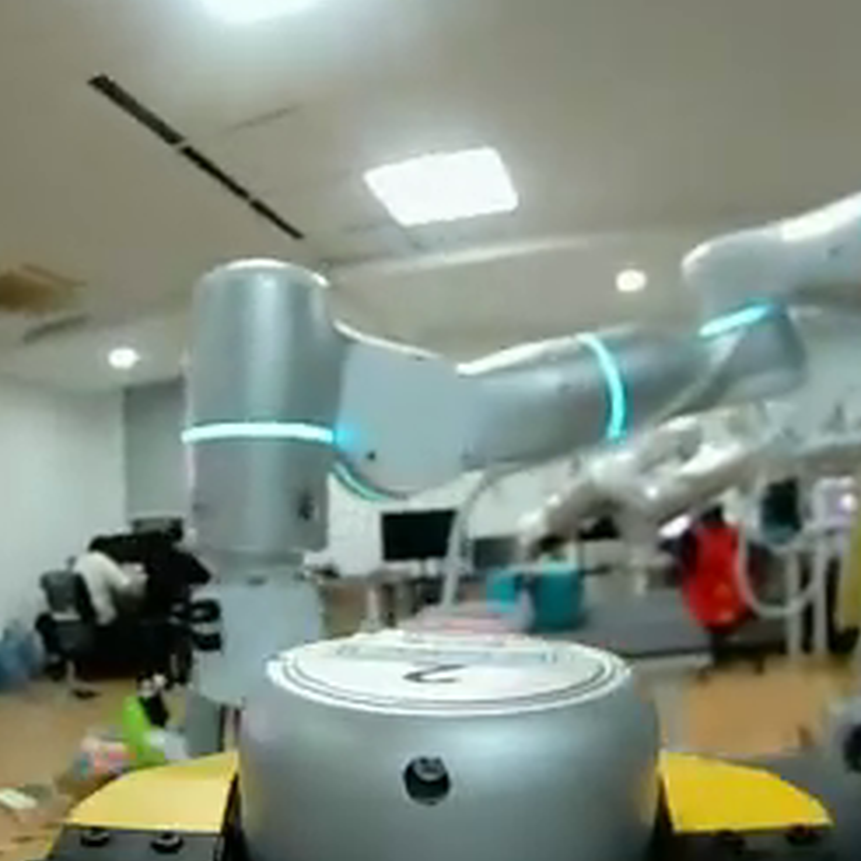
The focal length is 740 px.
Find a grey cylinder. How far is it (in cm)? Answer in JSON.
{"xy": [271, 348], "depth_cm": 44.6}
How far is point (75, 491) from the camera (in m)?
5.279
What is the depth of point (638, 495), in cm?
166.1
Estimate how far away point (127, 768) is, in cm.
229.7
